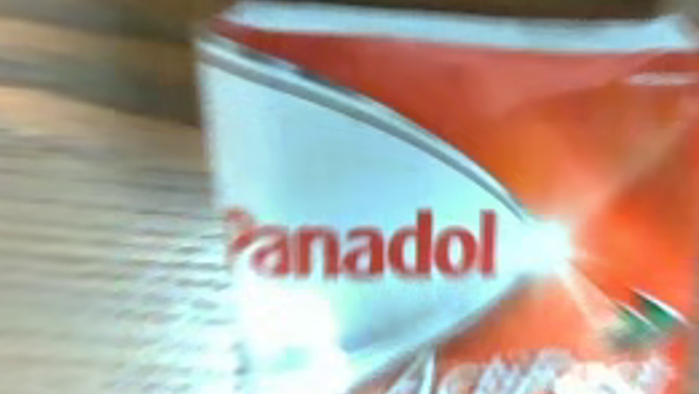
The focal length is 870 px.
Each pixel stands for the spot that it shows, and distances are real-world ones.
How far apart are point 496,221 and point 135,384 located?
8.0cm

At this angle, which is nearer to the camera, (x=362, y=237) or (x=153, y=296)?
(x=362, y=237)

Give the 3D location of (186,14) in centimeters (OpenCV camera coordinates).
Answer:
(-2.5, -2.9, 14.3)

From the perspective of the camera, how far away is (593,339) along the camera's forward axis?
118 millimetres

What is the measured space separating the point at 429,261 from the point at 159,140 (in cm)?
5.6

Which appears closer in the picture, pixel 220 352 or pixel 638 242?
pixel 638 242

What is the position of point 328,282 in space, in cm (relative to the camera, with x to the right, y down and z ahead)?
(-0.2, 1.1, 11.7)

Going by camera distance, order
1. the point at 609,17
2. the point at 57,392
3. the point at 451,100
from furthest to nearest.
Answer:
1. the point at 57,392
2. the point at 609,17
3. the point at 451,100

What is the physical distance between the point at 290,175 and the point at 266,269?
13 mm

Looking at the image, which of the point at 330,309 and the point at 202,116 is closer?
the point at 330,309

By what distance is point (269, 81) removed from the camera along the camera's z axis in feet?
0.37

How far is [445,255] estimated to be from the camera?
0.379ft

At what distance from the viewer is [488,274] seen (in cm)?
11.6

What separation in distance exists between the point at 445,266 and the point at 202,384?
64 millimetres

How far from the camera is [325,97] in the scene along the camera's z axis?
4.40 inches

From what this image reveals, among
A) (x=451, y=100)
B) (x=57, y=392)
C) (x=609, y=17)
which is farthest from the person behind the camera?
(x=57, y=392)

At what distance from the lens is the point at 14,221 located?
0.503 ft

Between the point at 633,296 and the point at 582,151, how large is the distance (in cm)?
2.2

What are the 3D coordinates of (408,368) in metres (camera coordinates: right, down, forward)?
(0.008, 0.023, 0.120)

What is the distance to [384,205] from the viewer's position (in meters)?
0.11

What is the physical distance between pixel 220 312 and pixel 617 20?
0.09 metres

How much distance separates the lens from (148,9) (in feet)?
0.47

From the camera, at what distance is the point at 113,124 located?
0.487 ft
